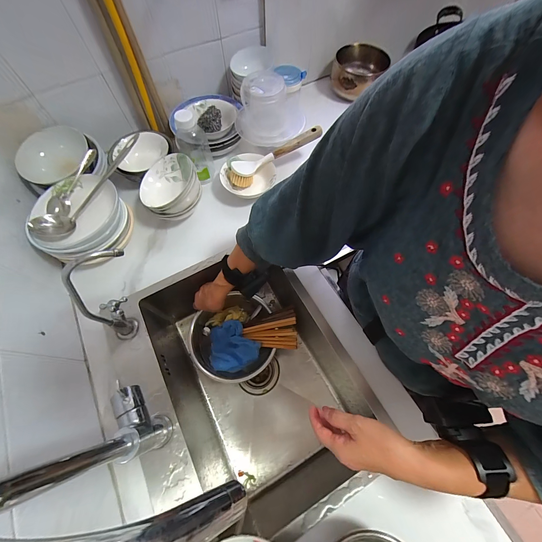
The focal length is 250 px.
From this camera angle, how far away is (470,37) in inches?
6.60

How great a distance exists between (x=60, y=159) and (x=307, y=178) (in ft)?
2.17

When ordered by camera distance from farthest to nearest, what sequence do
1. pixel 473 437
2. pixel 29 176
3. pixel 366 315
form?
pixel 29 176 > pixel 366 315 > pixel 473 437

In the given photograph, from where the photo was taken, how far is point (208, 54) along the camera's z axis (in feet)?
2.44

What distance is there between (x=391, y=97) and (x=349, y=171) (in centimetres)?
6.7

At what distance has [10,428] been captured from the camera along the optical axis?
0.30 m

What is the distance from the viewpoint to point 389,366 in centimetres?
44.6

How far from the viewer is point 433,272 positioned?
0.24 meters

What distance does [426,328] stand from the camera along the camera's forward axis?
0.899 ft

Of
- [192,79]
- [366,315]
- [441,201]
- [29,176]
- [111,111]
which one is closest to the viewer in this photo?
[441,201]

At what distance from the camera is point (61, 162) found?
0.61 metres

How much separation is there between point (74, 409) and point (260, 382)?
0.40 m

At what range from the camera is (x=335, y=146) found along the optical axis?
0.861 ft

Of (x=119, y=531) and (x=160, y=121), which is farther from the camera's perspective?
(x=160, y=121)

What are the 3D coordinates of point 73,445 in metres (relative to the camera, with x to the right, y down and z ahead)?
(-0.284, 0.252, 0.361)

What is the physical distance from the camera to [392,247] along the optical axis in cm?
27.9

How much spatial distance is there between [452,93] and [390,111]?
1.63 inches

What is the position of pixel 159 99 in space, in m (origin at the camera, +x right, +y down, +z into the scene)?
(-0.324, -0.501, 0.731)

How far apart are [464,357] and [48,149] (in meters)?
0.90

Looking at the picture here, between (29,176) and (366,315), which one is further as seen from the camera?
(29,176)

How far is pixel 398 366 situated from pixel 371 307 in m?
0.11

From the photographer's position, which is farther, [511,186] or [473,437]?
[473,437]

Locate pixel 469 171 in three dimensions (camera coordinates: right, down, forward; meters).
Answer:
(0.146, -0.073, 0.185)
